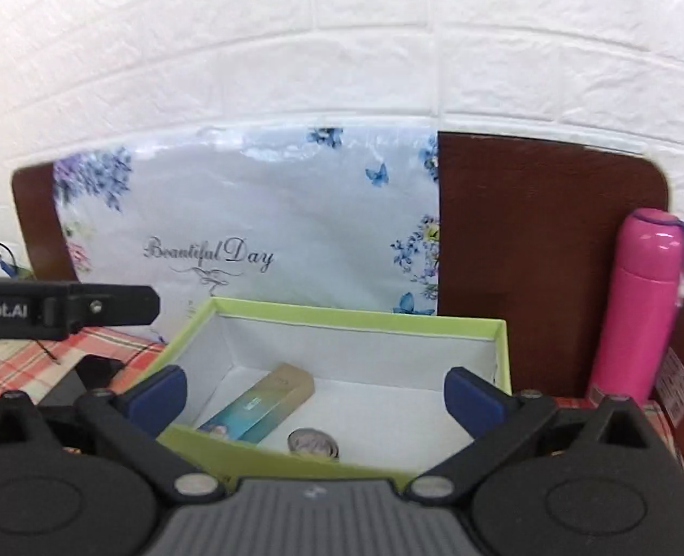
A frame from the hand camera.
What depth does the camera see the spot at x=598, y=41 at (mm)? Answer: 235 millimeters
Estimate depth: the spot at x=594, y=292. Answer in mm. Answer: 305 millimeters
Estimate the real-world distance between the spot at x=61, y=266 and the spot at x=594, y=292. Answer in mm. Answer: 672 millimeters
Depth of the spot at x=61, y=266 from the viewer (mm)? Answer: 499 millimeters
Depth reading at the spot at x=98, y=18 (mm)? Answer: 334 millimeters
